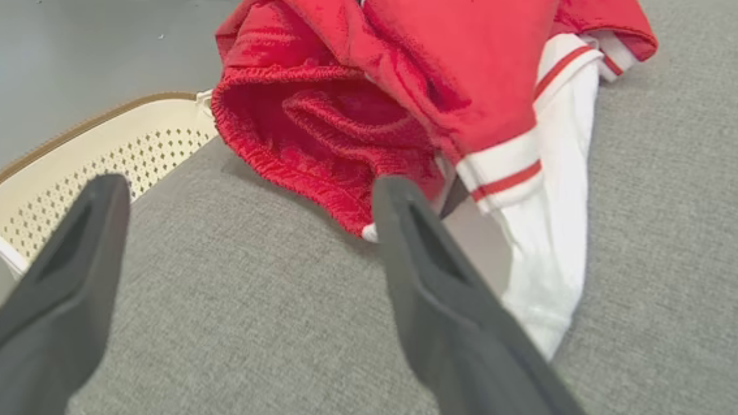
Input: the camera and the spot at pixel <480, 368> more than 9.3 cm apart? (Y/N)
Output: N
Input: the camera and the garment at <440, 27> more than 10 cm apart? (Y/N)
Output: Y
Input: the camera and the spot at pixel <353, 51> more than 47 cm apart? (Y/N)
Output: N
Input: the camera and the spot at pixel <258, 85> more than 10 cm apart? (Y/N)
Output: Y
Input: the camera and the spot at pixel <331, 251> more than 30 cm apart? (Y/N)
Output: N
